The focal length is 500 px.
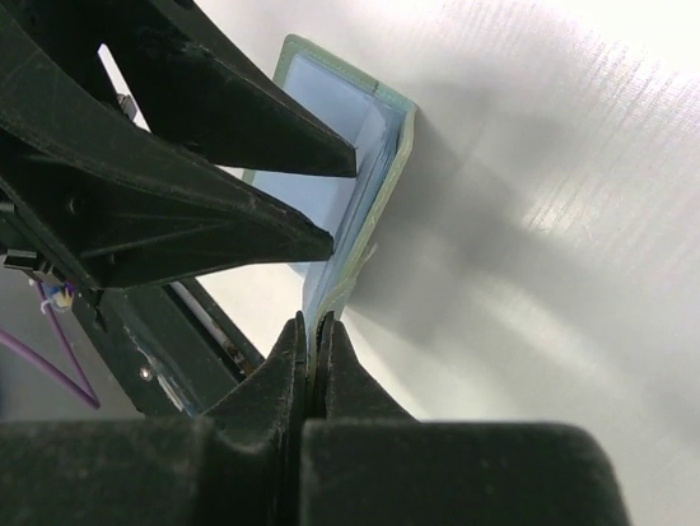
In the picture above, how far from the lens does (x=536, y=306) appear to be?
18.8cm

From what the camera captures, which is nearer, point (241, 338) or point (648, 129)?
point (648, 129)

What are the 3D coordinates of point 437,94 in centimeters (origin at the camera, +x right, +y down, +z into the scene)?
(3.5, -6.7, 20.1)

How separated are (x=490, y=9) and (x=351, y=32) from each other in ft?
0.214

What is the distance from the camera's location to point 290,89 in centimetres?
24.1

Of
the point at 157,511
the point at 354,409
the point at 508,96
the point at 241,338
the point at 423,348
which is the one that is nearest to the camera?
the point at 157,511

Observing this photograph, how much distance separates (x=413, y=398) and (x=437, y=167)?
105mm

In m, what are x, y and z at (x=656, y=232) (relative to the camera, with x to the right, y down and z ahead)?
(0.098, -0.010, 0.160)

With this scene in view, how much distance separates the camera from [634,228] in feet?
0.538

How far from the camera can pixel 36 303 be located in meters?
0.540

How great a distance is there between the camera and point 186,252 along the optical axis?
16.8 centimetres

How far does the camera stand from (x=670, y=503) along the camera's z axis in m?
0.170

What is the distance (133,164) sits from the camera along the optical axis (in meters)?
0.121

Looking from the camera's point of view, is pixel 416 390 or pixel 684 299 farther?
pixel 416 390

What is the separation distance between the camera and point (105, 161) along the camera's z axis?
0.115m

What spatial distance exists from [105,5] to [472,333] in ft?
0.564

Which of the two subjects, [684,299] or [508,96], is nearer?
[684,299]

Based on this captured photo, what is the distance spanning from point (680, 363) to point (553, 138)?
0.279ft

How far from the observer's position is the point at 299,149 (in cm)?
17.8

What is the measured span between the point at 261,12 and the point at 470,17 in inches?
4.69

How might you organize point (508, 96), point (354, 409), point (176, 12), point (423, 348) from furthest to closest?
point (423, 348) > point (508, 96) > point (176, 12) > point (354, 409)

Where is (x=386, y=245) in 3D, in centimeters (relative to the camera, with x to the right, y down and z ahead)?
(1.6, -0.8, 22.8)

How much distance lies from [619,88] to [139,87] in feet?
0.510
